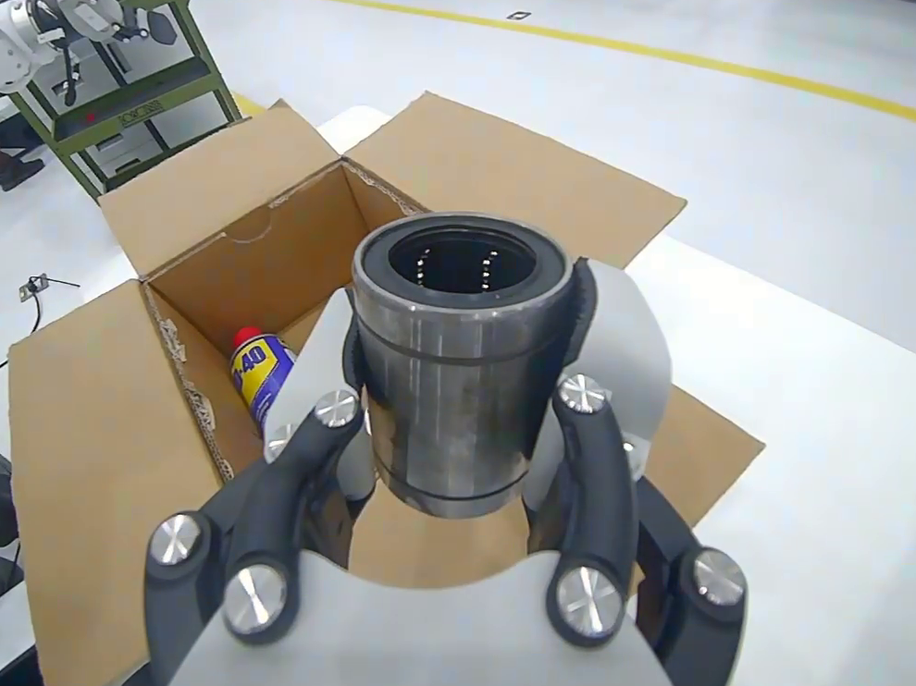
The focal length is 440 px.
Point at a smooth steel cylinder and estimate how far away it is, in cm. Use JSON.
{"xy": [463, 304], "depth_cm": 8.8}
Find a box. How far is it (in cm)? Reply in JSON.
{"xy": [129, 423], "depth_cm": 29.5}
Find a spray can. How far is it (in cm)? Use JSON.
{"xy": [261, 362], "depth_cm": 42.6}
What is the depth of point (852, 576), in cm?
28.4
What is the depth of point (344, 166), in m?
0.463
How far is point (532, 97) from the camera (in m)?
2.089
